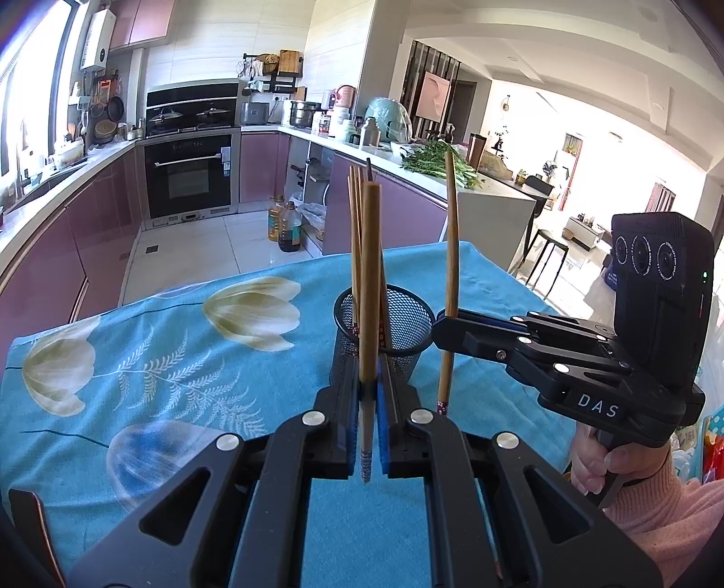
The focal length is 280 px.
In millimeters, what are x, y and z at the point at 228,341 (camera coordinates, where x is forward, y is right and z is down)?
(288, -156, 56)

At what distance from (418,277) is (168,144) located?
7.329ft

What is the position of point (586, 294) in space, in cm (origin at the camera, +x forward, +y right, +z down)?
(270.8, 279.4, 2.3)

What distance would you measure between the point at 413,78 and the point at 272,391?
152.35 inches

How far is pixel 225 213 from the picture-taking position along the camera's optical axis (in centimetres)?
216.6

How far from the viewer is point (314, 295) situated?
0.377 meters

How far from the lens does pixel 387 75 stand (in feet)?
4.922

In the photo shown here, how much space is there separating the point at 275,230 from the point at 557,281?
3.140 metres

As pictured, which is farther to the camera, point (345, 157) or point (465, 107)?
point (465, 107)

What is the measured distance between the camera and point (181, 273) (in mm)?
1475

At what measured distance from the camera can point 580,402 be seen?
0.082 m

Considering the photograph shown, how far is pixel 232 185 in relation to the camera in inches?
80.97

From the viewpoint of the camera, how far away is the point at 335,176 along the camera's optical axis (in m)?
1.375

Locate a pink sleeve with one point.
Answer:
(669,506)

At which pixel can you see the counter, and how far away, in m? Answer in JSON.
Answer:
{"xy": [490, 215], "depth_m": 0.894}

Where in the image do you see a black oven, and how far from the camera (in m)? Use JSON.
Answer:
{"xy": [190, 179], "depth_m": 1.806}

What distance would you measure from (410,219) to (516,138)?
4.702 meters

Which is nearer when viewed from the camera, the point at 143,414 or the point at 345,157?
the point at 143,414

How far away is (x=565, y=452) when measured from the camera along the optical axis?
0.225m
